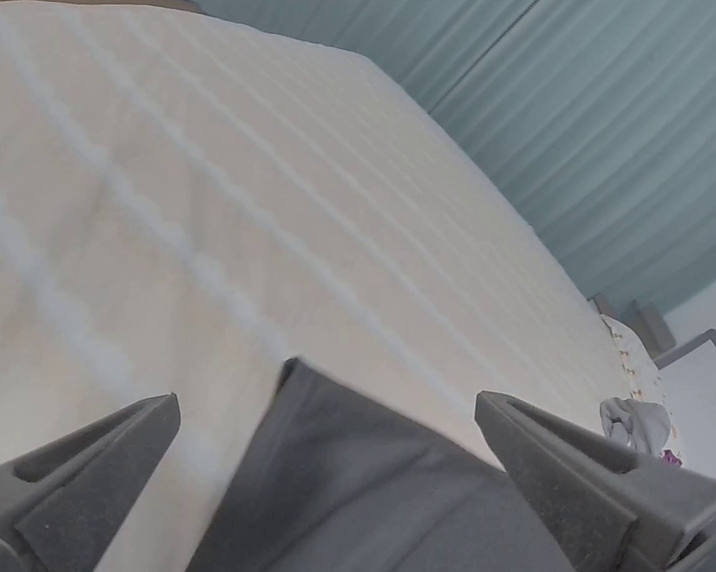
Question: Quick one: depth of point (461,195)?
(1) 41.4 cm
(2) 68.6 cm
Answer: (2)

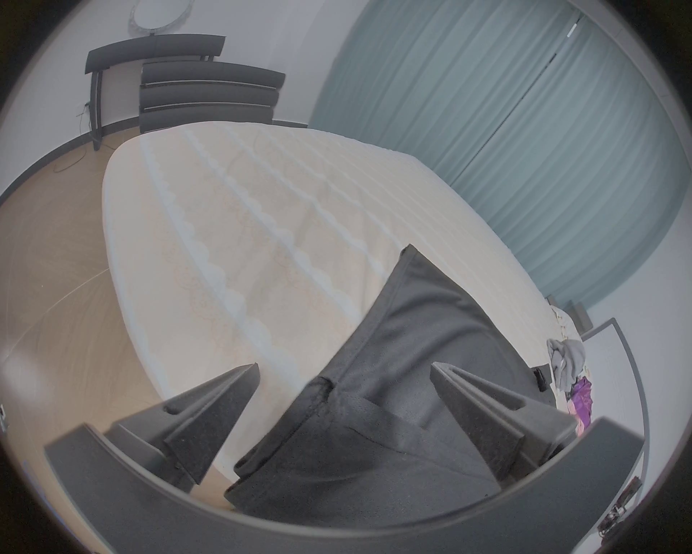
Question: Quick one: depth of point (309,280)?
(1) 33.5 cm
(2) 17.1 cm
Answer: (2)

